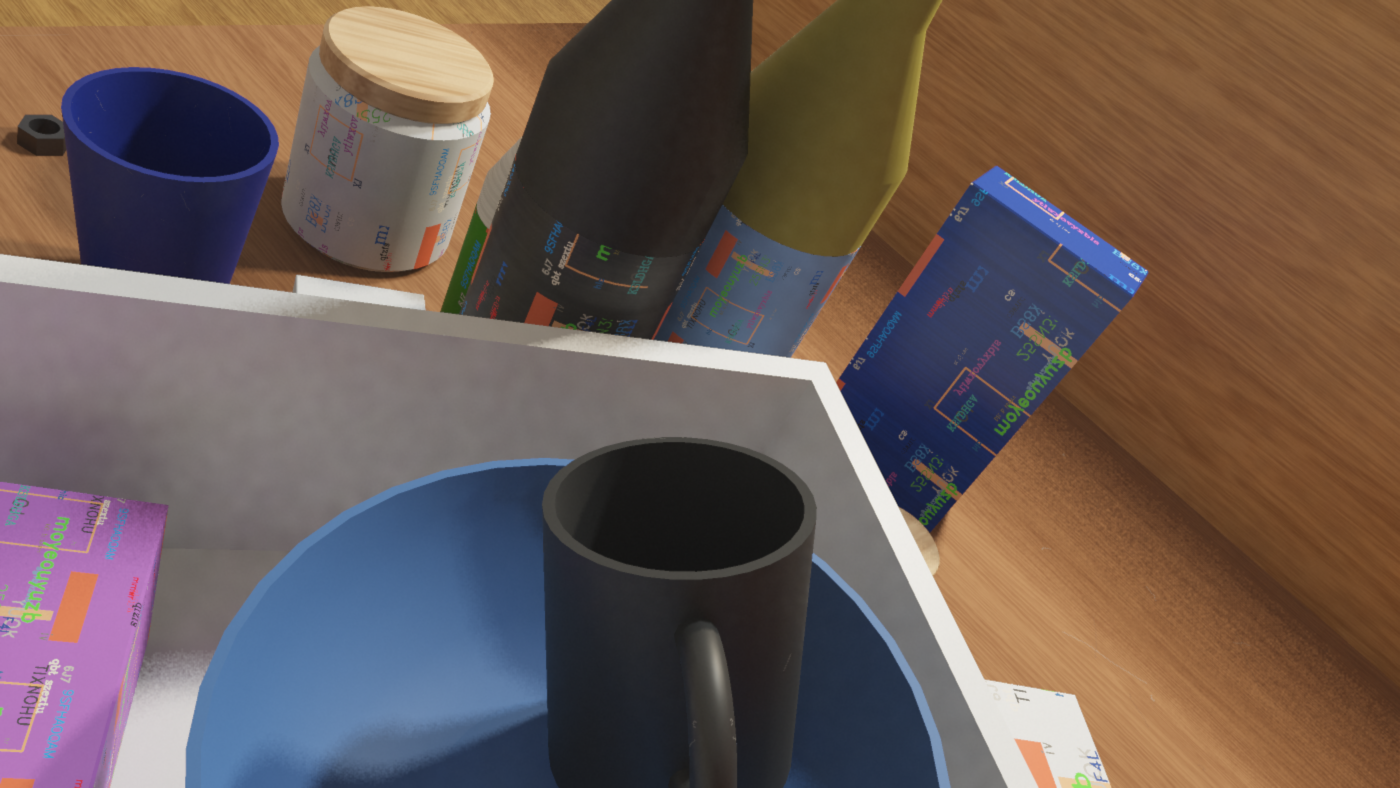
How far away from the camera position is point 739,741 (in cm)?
25.6

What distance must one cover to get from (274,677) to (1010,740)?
20.9 cm

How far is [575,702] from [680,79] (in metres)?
0.193

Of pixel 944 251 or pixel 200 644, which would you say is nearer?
pixel 200 644

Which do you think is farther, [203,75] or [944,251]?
[203,75]

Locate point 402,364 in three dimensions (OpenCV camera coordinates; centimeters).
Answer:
(-9.8, -1.0, 34.6)

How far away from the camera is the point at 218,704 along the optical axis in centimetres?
24.1

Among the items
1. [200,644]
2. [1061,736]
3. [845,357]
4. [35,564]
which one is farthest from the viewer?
[845,357]

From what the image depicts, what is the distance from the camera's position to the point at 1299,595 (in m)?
0.676

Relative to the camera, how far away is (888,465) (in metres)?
0.566

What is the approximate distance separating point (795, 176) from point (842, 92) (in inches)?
1.36

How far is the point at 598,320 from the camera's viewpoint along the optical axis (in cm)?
38.4

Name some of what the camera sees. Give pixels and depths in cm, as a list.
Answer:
- nut (41,135): 49.4 cm
- cup (167,141): 44.6 cm

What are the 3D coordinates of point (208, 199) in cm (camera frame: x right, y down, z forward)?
(-18.6, -7.4, 39.9)

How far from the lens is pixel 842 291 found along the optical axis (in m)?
0.721

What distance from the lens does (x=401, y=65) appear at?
48.3 centimetres

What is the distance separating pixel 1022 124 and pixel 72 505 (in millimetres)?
611

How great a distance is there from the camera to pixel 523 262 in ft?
1.236
